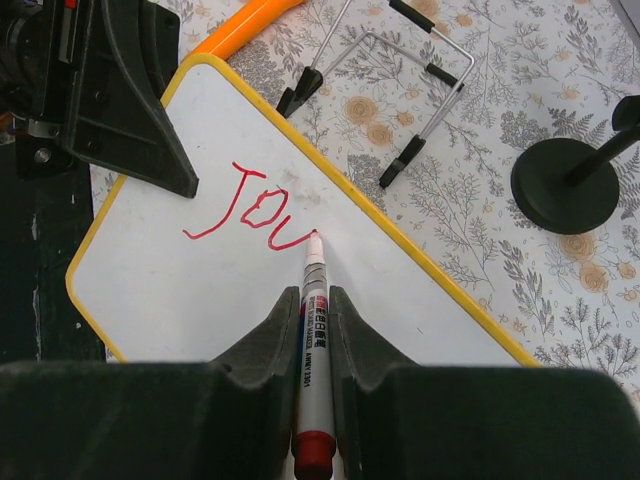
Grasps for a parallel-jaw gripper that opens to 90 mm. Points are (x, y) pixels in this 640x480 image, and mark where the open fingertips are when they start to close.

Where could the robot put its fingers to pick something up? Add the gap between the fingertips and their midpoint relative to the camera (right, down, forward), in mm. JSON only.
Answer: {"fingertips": [[378, 170], [400, 190]], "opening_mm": 35, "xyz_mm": [78, -72, 444]}

